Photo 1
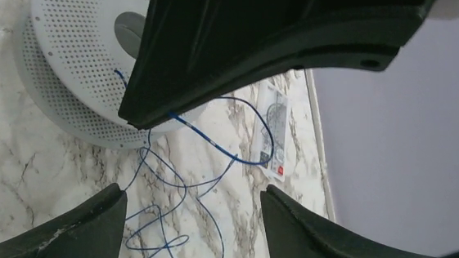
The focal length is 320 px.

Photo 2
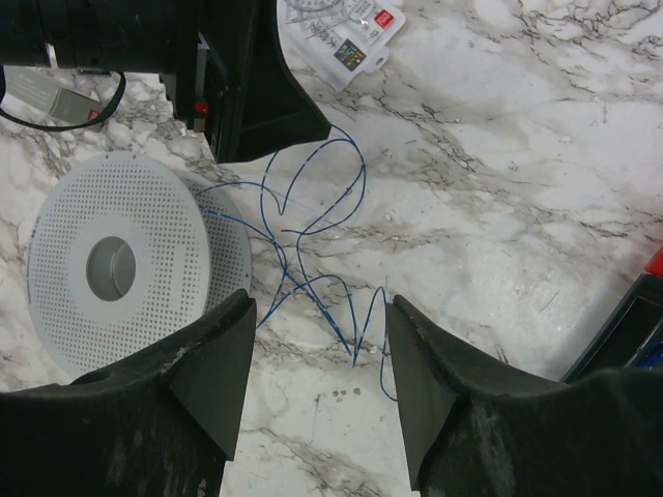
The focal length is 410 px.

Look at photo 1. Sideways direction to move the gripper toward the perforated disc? Left.
